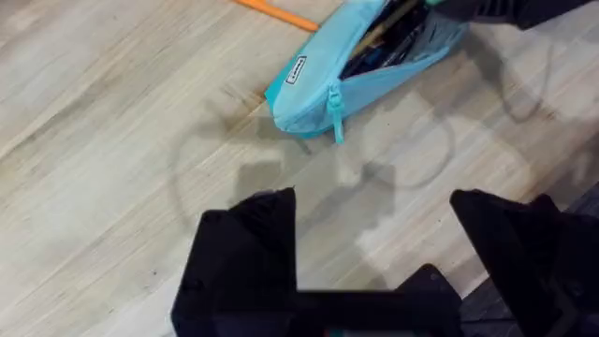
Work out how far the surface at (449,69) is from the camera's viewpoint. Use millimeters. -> approximately 426 mm
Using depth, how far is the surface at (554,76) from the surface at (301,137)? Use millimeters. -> approximately 337 mm
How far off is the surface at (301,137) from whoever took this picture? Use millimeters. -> approximately 414 mm
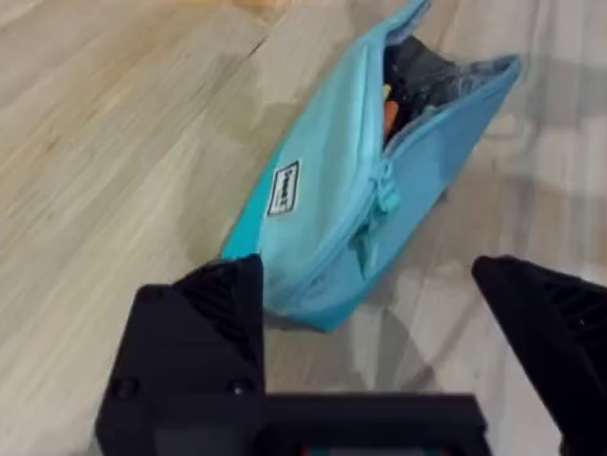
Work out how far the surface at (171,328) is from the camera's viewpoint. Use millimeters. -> approximately 122 mm
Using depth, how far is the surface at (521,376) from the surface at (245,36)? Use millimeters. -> approximately 309 mm
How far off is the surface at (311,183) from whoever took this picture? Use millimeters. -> approximately 230 mm
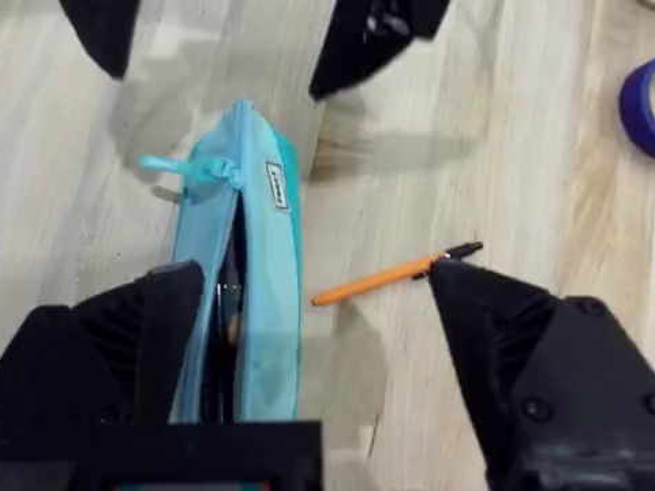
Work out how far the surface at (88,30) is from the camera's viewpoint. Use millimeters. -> approximately 194 mm
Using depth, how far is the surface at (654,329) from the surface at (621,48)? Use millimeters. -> approximately 261 mm
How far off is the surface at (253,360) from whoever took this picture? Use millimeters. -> approximately 263 mm
